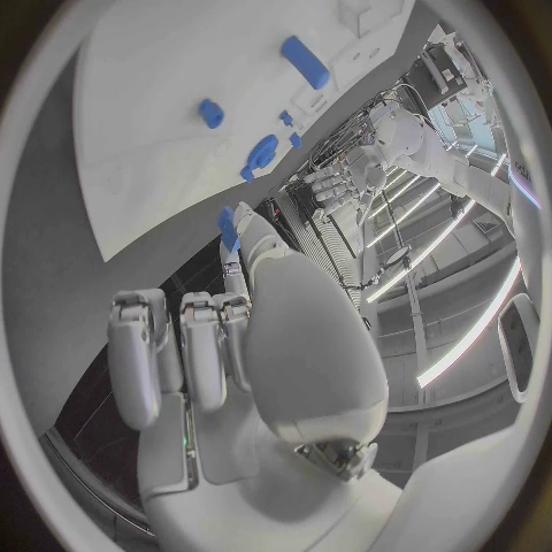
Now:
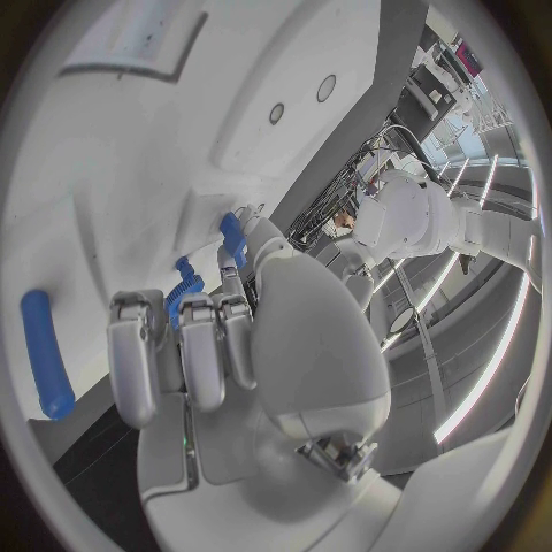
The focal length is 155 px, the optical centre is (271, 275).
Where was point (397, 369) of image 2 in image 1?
[384, 321]
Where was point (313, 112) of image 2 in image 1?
[364, 61]
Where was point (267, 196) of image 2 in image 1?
[327, 100]
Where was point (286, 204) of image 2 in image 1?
[323, 119]
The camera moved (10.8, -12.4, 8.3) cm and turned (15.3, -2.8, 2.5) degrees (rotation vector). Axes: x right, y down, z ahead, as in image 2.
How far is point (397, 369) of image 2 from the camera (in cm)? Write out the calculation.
Match in image 1: (384, 321)
Lens distortion: too large to triangulate
Depth by eye ~ 228.3 cm
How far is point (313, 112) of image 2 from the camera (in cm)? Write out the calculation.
Match in image 1: (364, 61)
Lens distortion: too large to triangulate
Depth by eye ~ 10.2 cm
